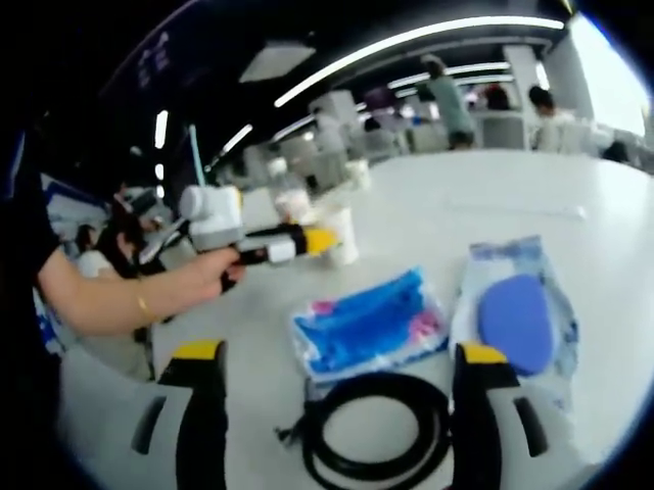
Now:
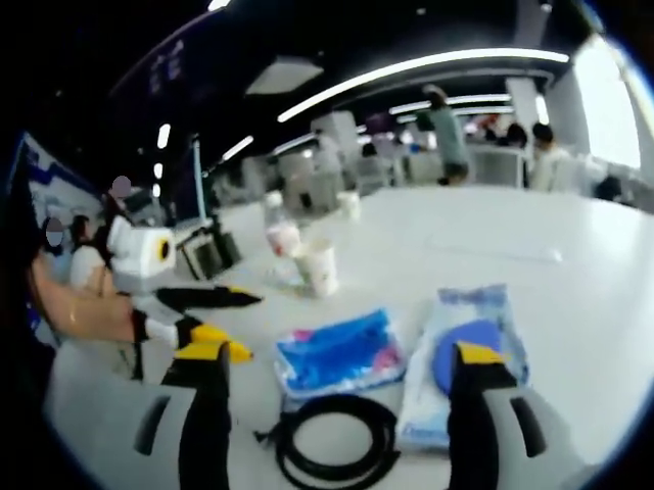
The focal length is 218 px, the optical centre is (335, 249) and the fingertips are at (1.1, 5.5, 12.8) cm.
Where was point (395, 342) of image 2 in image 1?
[433, 304]
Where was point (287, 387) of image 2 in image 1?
[310, 370]
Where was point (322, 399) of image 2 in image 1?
[353, 381]
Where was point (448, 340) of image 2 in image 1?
[490, 298]
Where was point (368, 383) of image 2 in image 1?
[406, 356]
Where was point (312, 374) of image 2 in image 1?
[338, 351]
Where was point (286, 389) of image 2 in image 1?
[309, 372]
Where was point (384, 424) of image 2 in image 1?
[432, 404]
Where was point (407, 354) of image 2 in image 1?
[447, 318]
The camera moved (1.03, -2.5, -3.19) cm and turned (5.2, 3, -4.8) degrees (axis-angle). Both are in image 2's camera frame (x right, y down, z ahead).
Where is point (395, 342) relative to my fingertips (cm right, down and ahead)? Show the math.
Match in image 1: (433, 304)
Lens distortion: too large to triangulate
Depth ≈ 22.3 cm
Right of the camera ≈ 6.8 cm
Down from the camera ≈ 10.5 cm
From the fingertips = (right, down, depth) − fingertips = (6.8, 10.5, 22.3) − (1.1, 5.5, 12.8) = (5.7, 5.0, 9.5) cm
Would closing now pinch that exact spot? no
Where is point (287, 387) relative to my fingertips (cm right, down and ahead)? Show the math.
Match in image 1: (310, 370)
Lens distortion: too large to triangulate
Depth ≈ 18.5 cm
Right of the camera ≈ -4.9 cm
Down from the camera ≈ 14.1 cm
From the fingertips = (right, down, depth) − fingertips = (-4.9, 14.1, 18.5) − (1.1, 5.5, 12.8) = (-6.0, 8.6, 5.7) cm
Would closing now pinch that exact spot? no
